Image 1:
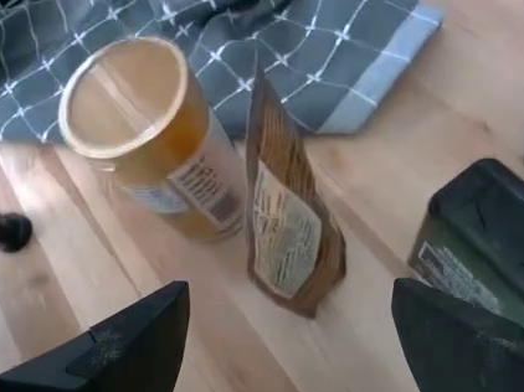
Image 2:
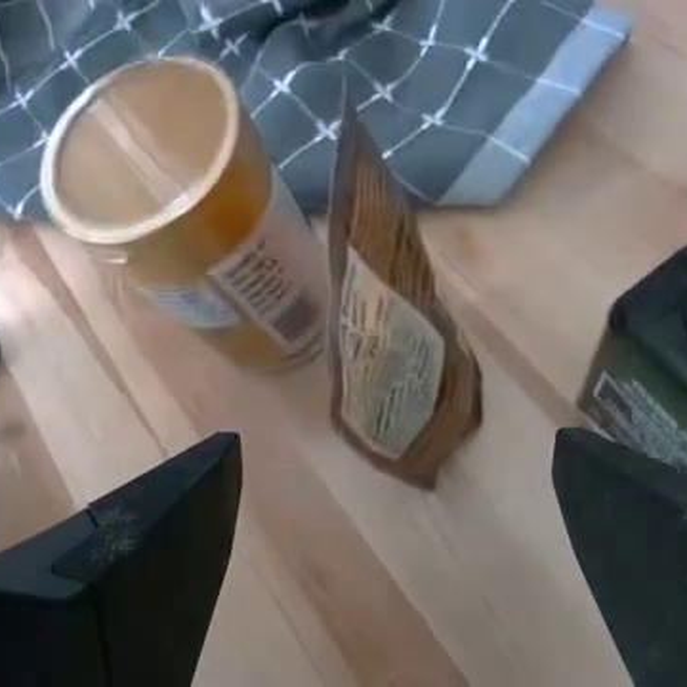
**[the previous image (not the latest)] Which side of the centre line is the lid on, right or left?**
Left.

